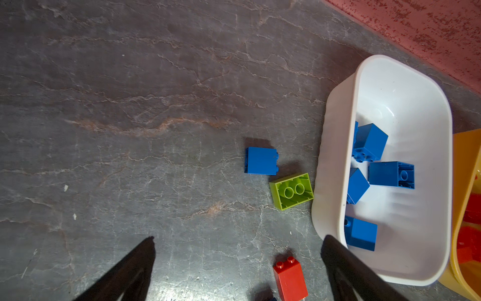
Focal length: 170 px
What lateral direction should the gripper take to retreat from the green brick located at (291, 189)?
Answer:
left
From the blue brick located at (388, 173), is the gripper toward the right or left edge of the image?
Answer:
left
Looking at this image, if the gripper moves 50 millimeters forward, will the fingertips travel beyond the green brick located at (291, 189)?
Answer:
no
Would the fingertips overshoot the level of the blue brick located at (388, 173) were the gripper moved 200 millimeters forward along its axis?
Answer:
yes
